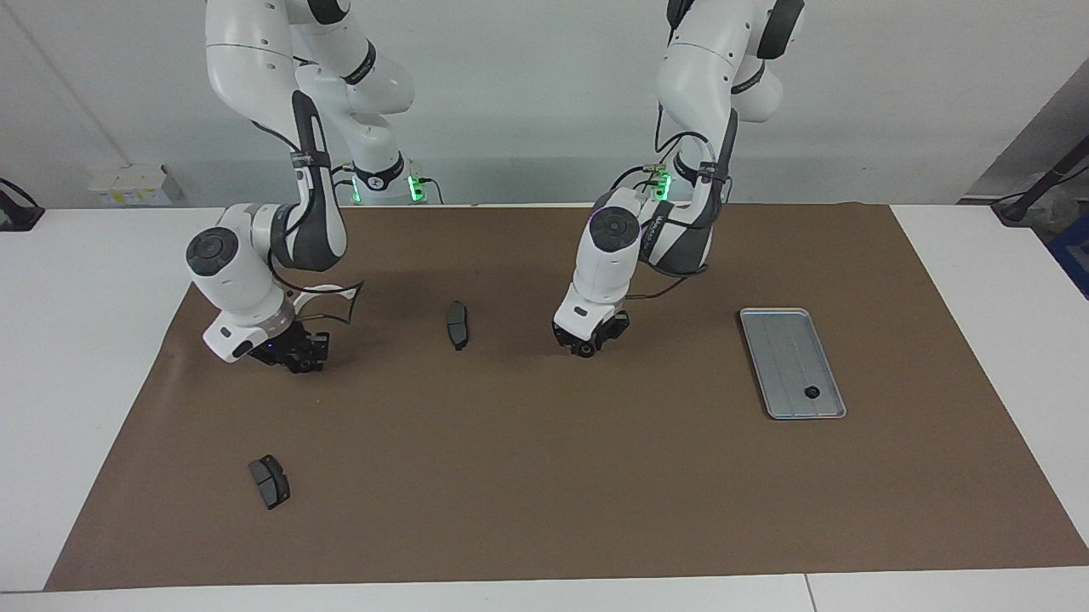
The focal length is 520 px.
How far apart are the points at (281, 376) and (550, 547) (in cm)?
57.7
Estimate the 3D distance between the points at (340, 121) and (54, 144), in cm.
134.2
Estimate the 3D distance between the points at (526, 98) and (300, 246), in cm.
117.0
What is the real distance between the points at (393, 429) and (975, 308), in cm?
120.5
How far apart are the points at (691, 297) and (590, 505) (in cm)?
48.6
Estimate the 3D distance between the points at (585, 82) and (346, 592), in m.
1.52
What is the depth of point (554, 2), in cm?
147.2
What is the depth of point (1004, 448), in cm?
91.9
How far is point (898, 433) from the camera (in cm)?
92.9
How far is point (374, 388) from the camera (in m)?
0.96
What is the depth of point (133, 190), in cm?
184.7
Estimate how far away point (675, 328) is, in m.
1.05
